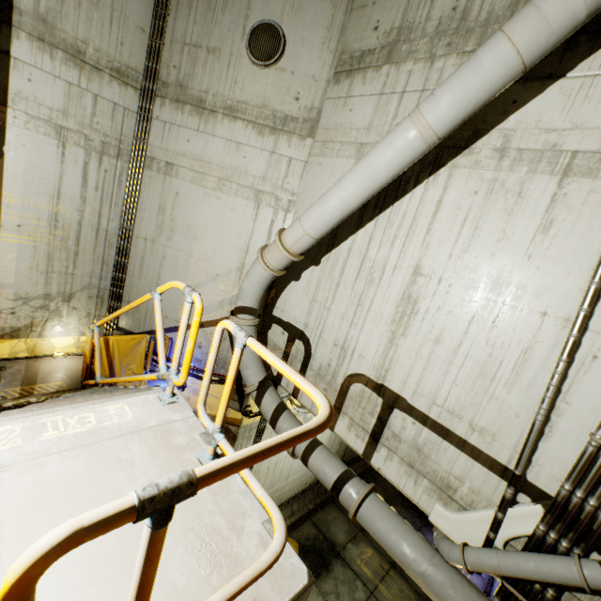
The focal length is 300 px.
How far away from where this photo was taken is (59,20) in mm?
5496

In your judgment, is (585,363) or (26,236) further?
(26,236)

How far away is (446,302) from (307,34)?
586 centimetres

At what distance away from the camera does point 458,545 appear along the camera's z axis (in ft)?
13.1

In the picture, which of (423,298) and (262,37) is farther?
(262,37)

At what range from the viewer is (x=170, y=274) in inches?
292

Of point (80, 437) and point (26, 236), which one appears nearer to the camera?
point (80, 437)

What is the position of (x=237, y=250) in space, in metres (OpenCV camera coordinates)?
(-1.48, -1.17, 7.01)

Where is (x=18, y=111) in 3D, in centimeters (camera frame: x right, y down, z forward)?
(-522, -350, 556)

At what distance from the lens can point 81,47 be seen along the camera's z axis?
5805 mm

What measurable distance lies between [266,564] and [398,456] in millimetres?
3613

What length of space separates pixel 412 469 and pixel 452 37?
656cm

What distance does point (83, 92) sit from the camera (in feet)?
19.9

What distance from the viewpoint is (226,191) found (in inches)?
267

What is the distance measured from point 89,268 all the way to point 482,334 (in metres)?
8.30

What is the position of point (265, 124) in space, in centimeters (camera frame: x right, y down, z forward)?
(-75, -374, 639)

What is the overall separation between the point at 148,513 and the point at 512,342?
14.2 ft

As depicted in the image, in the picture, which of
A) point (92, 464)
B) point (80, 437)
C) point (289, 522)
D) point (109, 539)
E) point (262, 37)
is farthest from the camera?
point (289, 522)

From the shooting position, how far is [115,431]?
2.82 m

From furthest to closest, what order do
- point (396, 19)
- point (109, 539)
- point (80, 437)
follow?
1. point (396, 19)
2. point (80, 437)
3. point (109, 539)

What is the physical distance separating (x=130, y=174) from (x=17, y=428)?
20.5 ft

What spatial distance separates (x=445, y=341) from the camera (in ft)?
14.4

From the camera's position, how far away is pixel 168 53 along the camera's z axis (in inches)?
254
